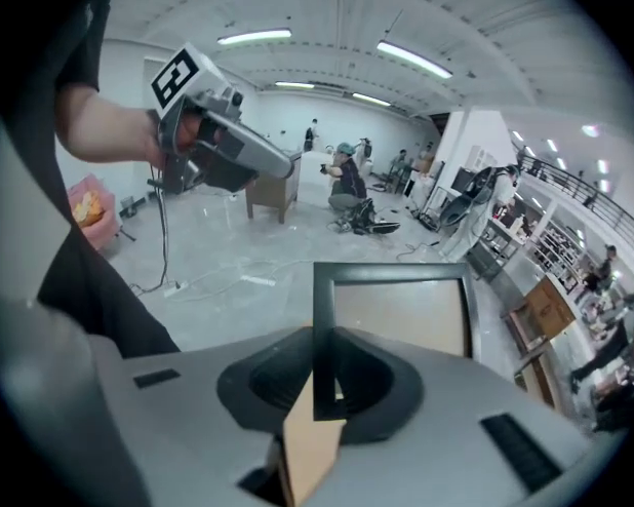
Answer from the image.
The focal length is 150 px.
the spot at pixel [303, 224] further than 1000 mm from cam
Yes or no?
Yes.
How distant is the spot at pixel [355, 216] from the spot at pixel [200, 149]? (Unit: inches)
77.9 in.
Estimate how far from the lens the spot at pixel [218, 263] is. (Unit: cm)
122.6 cm.
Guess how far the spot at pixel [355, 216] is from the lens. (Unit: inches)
77.2 in.
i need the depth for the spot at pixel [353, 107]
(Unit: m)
3.690 m.
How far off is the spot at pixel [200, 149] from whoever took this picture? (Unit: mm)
128 mm.
